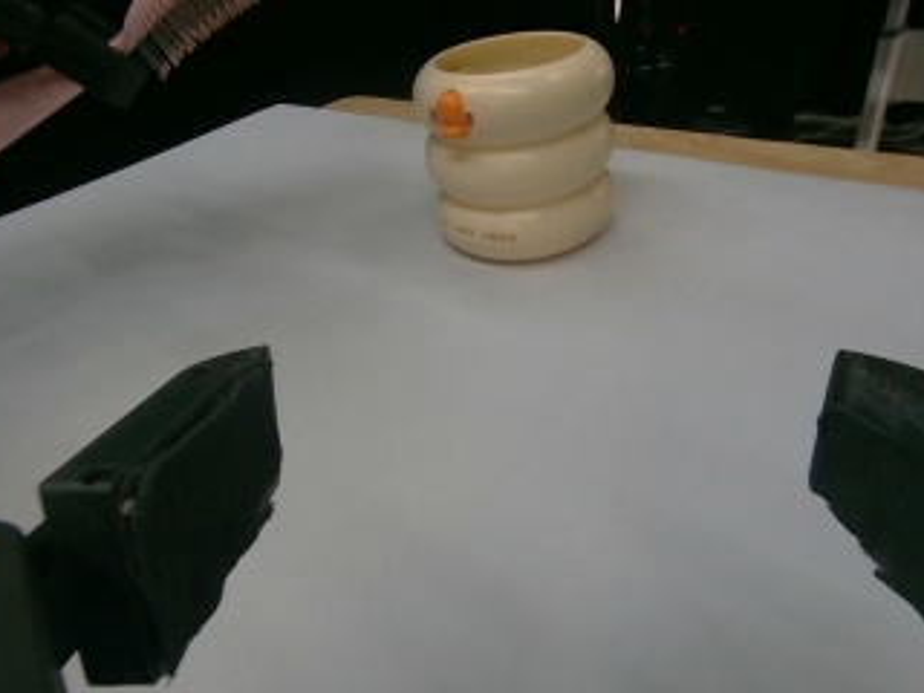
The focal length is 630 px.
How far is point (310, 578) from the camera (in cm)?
20.3
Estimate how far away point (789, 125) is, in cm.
163.0
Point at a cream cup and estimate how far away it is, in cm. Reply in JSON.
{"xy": [515, 88], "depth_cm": 28.3}
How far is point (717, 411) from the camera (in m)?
0.236
